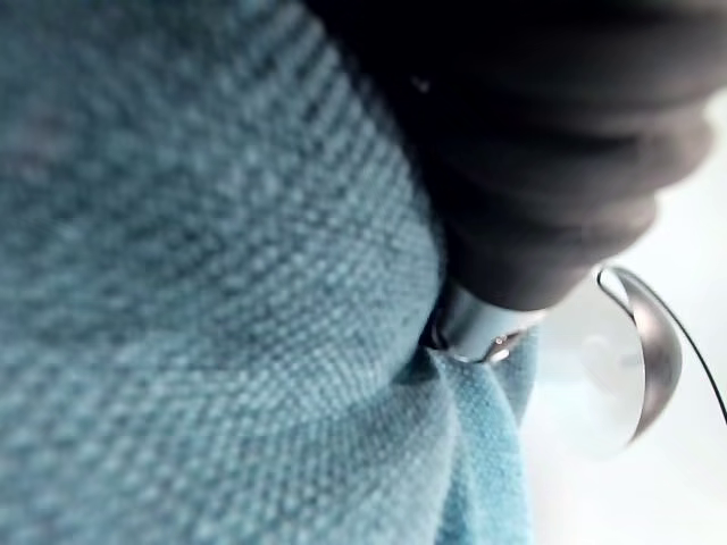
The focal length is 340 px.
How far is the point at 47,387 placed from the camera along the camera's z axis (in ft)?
0.137

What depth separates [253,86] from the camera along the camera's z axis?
49 mm

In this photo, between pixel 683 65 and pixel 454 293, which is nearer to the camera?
pixel 683 65

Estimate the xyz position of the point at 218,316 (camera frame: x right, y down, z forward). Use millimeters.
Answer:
(-24, 5, 53)

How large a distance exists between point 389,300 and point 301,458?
0.033 meters

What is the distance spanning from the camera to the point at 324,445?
0.065m

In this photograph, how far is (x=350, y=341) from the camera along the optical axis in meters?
0.066

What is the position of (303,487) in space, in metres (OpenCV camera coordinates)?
(-0.012, 0.036, 0.060)

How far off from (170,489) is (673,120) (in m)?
0.094

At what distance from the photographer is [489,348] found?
0.083m

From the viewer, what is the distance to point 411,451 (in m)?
0.072

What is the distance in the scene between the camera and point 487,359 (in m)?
0.086

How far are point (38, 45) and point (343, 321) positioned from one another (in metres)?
0.054

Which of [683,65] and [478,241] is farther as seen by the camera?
[478,241]

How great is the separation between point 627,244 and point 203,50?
85mm

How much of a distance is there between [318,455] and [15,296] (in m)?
0.050

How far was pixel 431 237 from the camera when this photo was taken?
0.228ft

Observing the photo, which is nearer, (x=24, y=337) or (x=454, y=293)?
(x=24, y=337)

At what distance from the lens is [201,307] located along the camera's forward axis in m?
0.052

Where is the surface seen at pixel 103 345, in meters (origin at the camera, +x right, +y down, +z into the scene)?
(-0.036, 0.008, 0.046)
